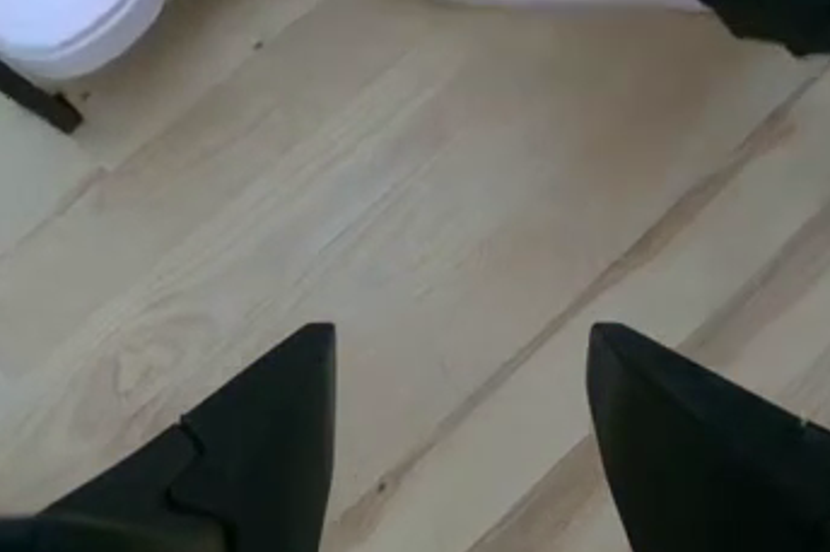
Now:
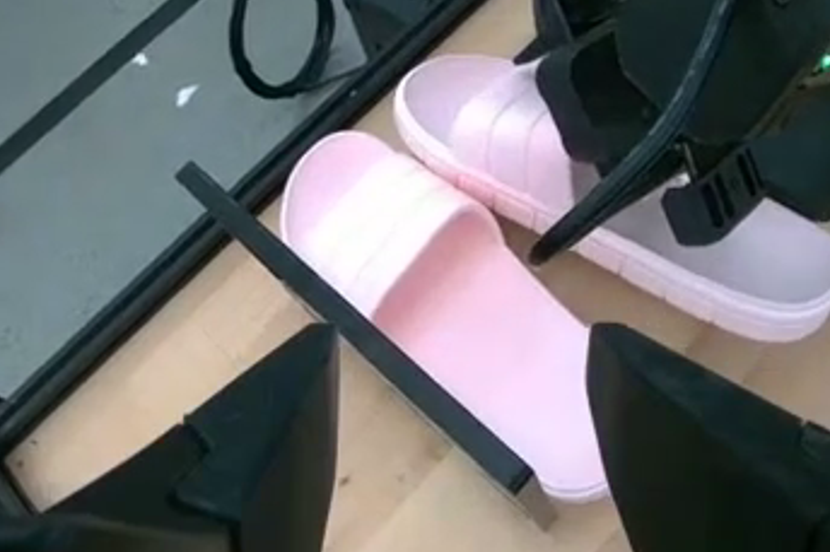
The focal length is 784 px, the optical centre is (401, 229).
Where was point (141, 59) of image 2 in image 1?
out of view
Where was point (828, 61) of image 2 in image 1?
moved
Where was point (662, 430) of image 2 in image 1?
on the gripper
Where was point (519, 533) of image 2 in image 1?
[38, 136]
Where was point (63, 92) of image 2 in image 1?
out of view
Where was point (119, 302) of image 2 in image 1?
out of view
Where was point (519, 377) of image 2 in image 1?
out of view
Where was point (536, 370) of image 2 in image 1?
out of view
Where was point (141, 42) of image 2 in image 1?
out of view
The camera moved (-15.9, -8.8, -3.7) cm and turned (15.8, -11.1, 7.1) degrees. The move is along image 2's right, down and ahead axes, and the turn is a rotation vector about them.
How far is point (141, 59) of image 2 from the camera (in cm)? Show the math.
In image 1: out of view, so can't triangulate
Estimated depth ≈ 178.7 cm
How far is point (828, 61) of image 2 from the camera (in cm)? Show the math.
In image 1: it moved, so can't triangulate
Estimated depth ≈ 21.8 cm
